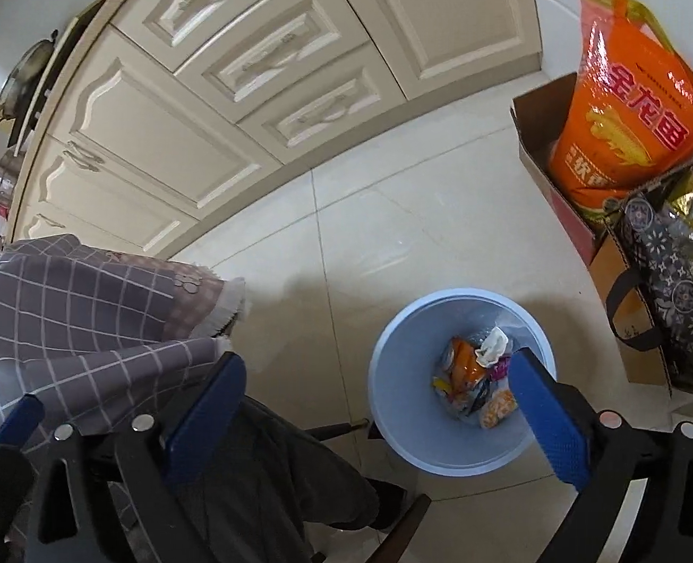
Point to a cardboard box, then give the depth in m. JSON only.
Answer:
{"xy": [647, 366], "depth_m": 0.344}

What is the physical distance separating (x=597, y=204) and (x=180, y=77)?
91.4cm

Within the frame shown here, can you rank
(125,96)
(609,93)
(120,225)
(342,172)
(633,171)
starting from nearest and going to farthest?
(609,93), (633,171), (125,96), (342,172), (120,225)

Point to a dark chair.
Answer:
(383, 560)

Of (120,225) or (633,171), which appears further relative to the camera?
(120,225)

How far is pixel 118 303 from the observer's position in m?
0.31

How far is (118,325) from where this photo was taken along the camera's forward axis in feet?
1.03

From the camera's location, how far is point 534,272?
59.7 centimetres

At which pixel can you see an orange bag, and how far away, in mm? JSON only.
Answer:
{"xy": [625, 109], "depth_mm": 301}

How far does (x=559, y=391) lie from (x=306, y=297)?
2.637 feet

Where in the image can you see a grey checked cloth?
[83, 305]

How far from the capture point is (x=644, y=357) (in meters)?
0.35

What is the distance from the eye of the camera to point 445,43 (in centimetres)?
59.6

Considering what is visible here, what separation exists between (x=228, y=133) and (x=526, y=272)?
804 mm

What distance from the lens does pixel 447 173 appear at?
29.57 inches

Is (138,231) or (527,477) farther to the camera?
(138,231)

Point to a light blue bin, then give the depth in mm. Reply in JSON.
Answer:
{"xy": [391, 401], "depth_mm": 454}

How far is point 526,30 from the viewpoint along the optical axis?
0.54 meters

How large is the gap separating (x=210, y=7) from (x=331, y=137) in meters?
0.50

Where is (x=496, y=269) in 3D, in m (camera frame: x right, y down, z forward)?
(0.316, -0.024, 0.641)

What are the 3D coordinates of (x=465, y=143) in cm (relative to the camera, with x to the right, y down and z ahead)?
(30.0, -35.1, 74.6)

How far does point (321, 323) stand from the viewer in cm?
82.1
